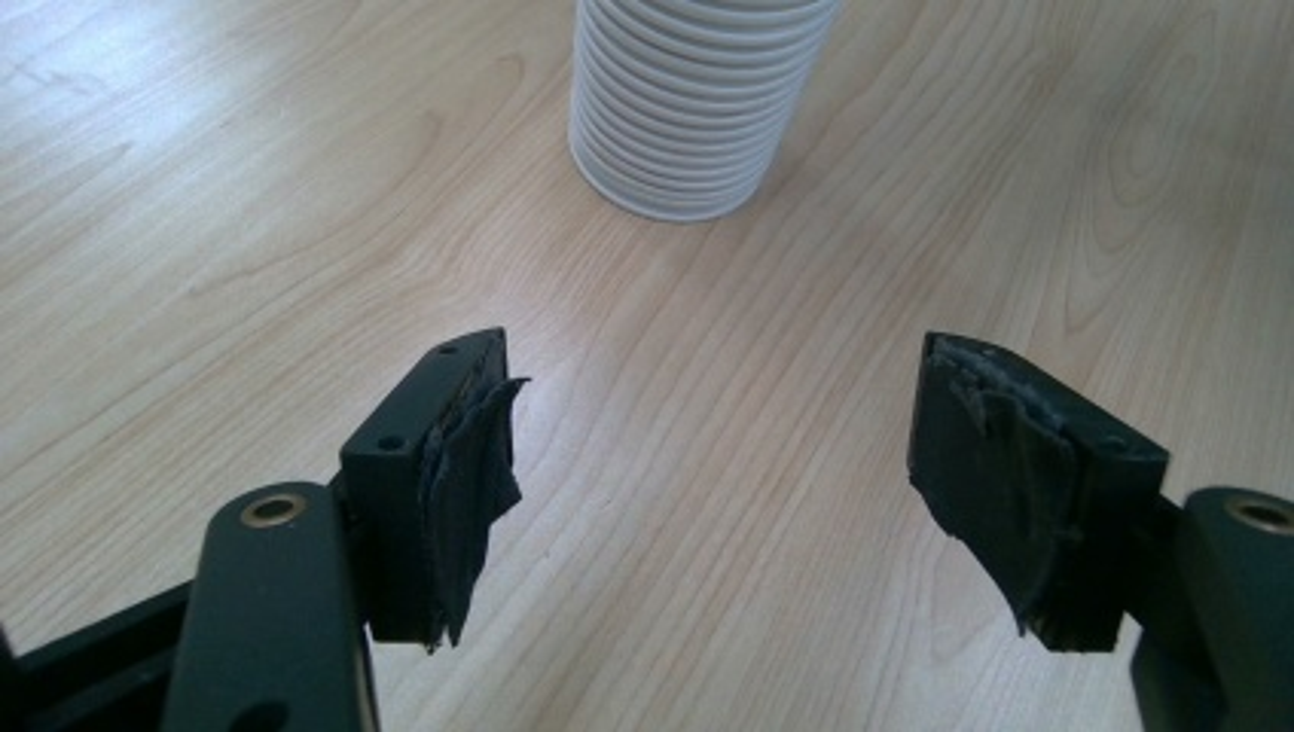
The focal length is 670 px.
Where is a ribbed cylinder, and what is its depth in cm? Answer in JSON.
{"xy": [688, 99], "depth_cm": 18.1}
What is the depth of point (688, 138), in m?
0.193
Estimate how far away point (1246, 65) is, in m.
0.322
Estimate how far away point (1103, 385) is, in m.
0.221
